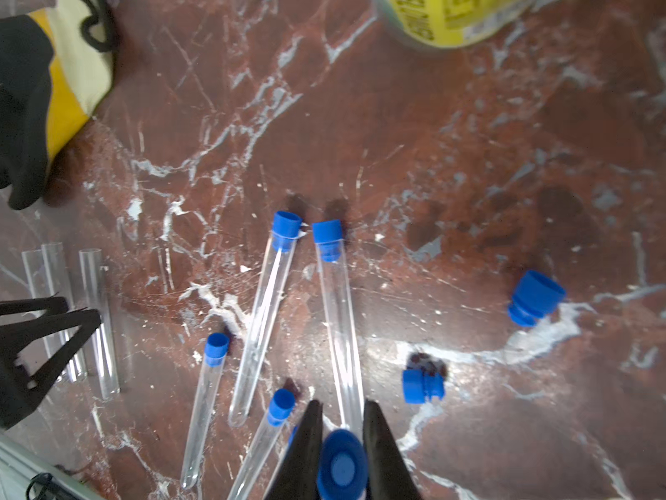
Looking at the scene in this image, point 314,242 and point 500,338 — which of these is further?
point 314,242

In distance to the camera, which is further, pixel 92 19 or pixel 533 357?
pixel 92 19

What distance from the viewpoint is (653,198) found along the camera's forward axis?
101 mm

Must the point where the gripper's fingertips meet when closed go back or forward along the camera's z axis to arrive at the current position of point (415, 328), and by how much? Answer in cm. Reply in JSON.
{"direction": "forward", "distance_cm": 5.4}

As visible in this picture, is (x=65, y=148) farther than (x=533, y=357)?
Yes

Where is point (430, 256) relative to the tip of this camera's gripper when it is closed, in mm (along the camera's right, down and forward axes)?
(46, -48, 45)

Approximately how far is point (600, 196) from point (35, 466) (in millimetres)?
765

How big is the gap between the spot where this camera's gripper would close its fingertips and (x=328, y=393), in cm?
9.5

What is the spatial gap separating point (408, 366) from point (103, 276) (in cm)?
29.0

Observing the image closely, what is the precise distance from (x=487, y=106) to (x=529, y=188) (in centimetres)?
3.7

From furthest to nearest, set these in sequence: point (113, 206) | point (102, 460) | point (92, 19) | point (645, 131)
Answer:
1. point (102, 460)
2. point (113, 206)
3. point (92, 19)
4. point (645, 131)

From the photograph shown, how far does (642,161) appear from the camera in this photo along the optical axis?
0.330 ft

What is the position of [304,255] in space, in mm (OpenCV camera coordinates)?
(-18, 3, 172)

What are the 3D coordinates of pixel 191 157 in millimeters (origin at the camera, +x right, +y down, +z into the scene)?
(-98, -60, 199)

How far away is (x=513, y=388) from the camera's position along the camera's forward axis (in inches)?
5.23

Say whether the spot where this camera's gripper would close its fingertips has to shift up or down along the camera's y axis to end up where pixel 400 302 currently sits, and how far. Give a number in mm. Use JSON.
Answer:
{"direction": "up", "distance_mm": 25}

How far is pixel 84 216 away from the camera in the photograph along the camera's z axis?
27.2 centimetres

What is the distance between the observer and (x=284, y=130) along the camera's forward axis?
16.3cm

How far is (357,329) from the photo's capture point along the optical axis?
164mm

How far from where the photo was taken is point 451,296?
138 mm

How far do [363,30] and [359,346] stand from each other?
0.15 m

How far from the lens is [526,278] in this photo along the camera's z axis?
114mm

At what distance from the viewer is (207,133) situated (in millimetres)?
189

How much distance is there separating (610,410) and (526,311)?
0.187 feet

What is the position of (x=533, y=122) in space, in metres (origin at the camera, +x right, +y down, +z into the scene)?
(0.082, -0.049, 0.113)

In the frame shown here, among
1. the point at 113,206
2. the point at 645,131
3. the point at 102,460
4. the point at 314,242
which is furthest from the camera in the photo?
the point at 102,460

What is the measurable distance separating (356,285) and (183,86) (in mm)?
168
